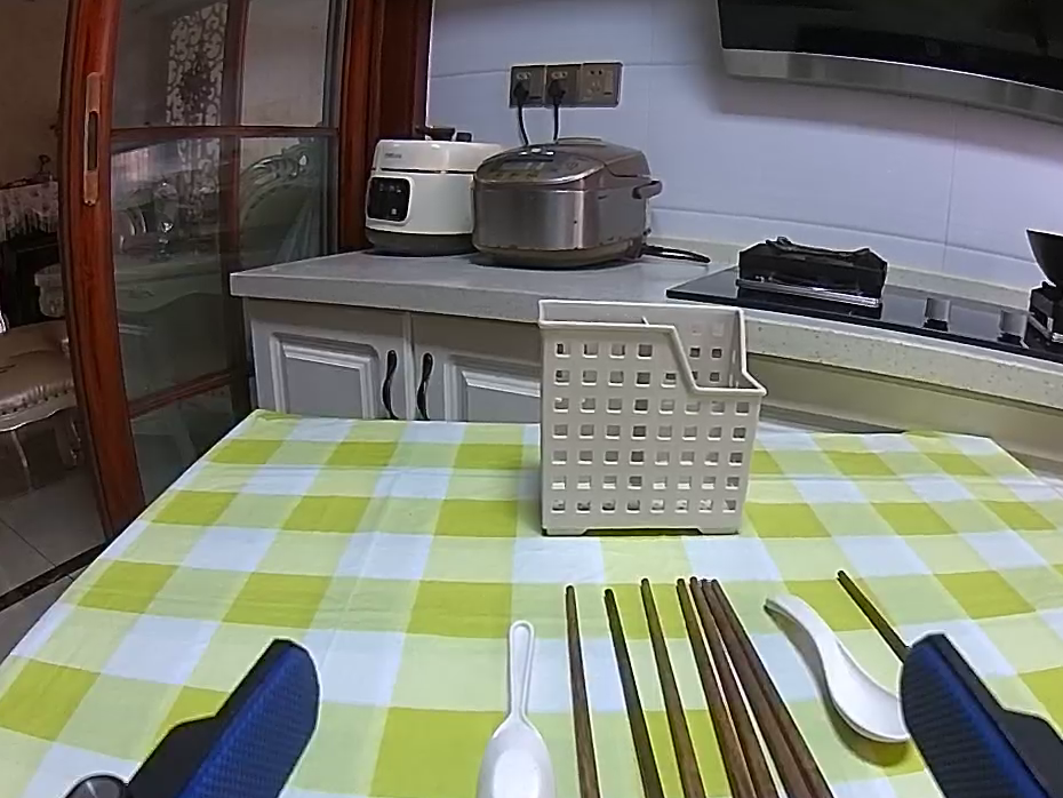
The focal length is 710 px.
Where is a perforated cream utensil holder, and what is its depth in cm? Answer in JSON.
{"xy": [641, 435], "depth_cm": 45.7}
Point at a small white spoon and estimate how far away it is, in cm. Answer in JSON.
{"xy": [518, 766], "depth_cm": 27.0}
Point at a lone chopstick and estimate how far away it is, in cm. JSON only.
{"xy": [870, 612], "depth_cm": 39.9}
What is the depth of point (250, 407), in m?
1.39
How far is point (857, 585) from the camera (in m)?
0.43
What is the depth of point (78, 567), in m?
1.57
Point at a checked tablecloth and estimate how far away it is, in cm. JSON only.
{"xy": [337, 566], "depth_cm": 42.1}
